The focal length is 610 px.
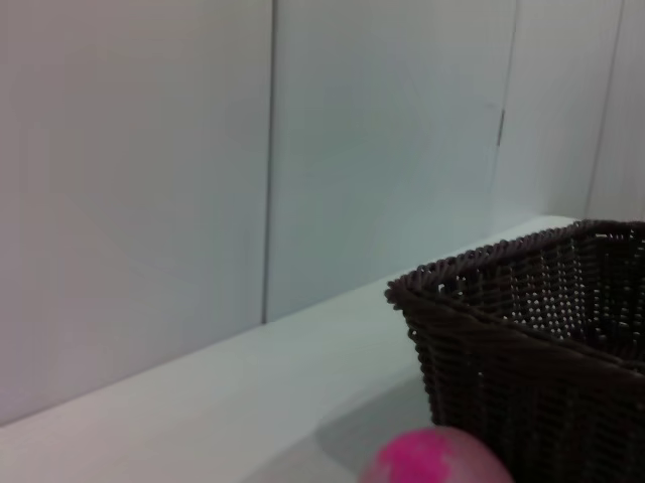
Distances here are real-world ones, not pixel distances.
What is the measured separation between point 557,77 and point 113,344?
623mm

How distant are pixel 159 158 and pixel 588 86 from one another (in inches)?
25.95

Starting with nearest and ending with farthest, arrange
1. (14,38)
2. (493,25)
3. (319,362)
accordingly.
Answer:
(14,38), (319,362), (493,25)

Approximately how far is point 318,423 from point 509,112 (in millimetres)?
467

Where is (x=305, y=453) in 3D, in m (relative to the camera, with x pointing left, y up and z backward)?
(0.006, -0.117, -0.343)

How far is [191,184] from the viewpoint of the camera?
413 mm

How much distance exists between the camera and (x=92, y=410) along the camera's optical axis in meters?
0.375

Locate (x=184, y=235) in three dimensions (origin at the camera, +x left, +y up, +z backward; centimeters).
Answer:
(8.9, 0.6, -41.9)

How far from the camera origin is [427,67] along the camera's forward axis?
565mm

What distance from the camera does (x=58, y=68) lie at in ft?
1.088

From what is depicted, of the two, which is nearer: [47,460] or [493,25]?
[47,460]

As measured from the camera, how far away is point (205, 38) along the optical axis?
39.3cm

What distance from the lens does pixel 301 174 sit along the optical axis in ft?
1.586

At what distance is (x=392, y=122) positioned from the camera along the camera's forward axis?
0.548 m

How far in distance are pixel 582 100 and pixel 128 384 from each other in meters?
0.701

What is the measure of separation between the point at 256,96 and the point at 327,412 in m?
0.221

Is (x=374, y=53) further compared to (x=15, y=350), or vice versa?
(x=374, y=53)

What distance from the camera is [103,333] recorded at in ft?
1.280

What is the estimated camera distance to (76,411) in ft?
1.226

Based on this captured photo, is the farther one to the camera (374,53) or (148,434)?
(374,53)

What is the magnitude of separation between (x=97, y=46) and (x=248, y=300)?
0.215 meters

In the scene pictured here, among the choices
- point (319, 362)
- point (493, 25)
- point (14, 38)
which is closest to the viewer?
point (14, 38)

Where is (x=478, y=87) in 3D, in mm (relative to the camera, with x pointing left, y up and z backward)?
(-167, 162, -636)
